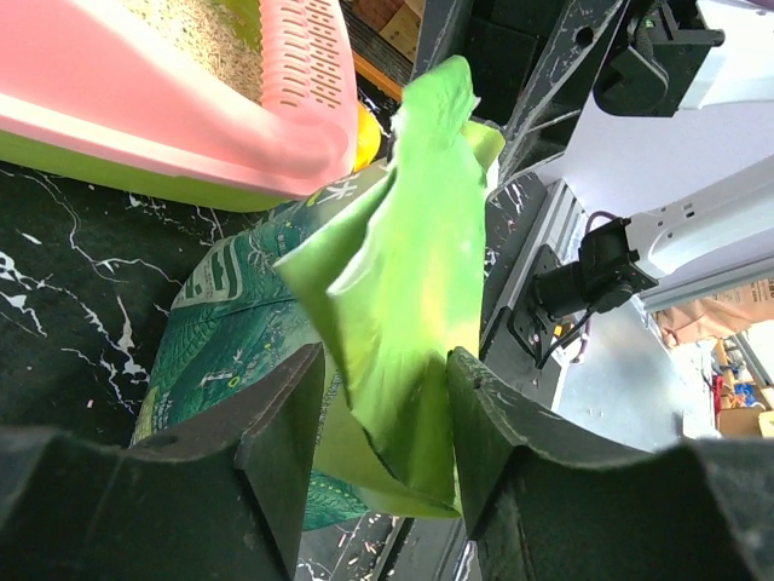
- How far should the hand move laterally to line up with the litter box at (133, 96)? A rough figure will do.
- left: 13cm
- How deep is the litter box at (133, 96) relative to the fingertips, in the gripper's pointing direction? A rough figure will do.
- roughly 14cm
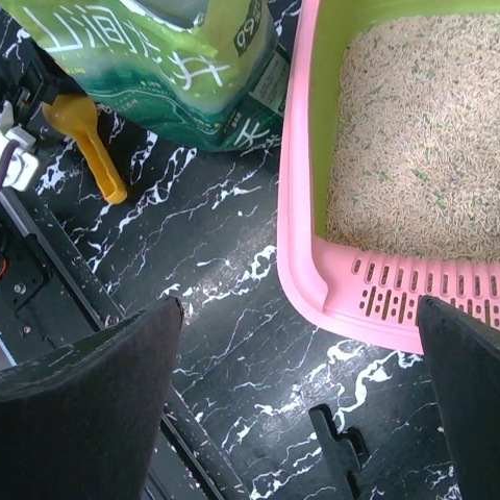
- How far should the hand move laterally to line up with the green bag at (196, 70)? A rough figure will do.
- left: 7cm
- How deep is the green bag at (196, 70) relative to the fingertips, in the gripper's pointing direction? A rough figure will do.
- roughly 20cm
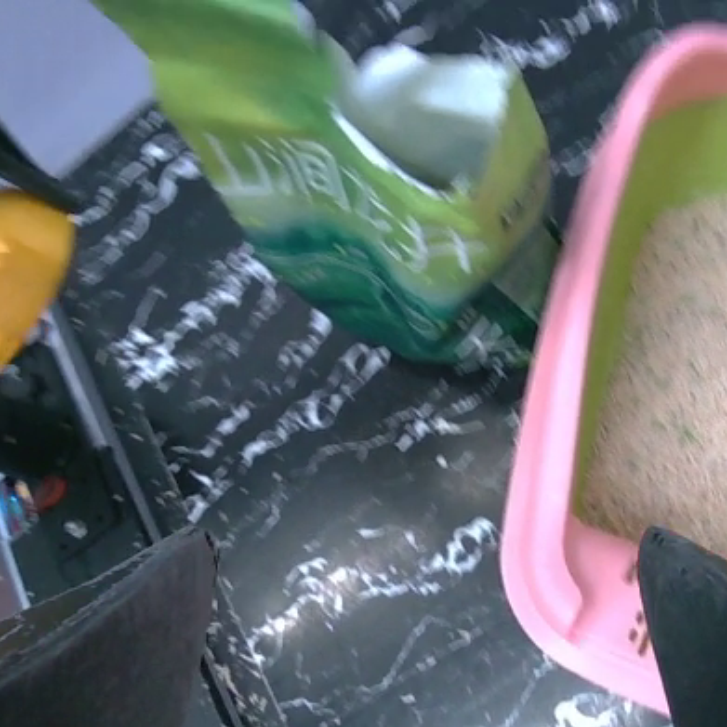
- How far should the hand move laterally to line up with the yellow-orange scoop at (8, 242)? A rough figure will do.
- left: 18cm
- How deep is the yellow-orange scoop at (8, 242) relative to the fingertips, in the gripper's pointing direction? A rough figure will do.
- roughly 18cm
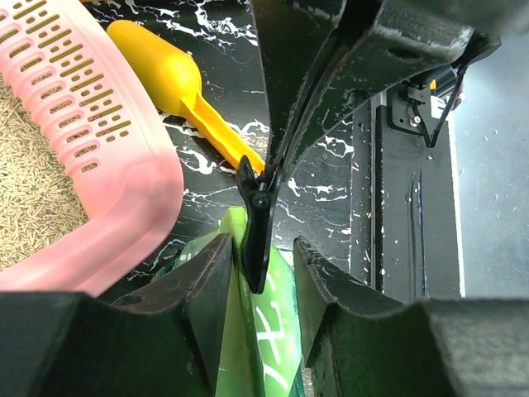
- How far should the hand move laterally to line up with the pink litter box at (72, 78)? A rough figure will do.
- left: 13cm
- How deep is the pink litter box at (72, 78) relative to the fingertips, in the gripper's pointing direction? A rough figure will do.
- roughly 13cm
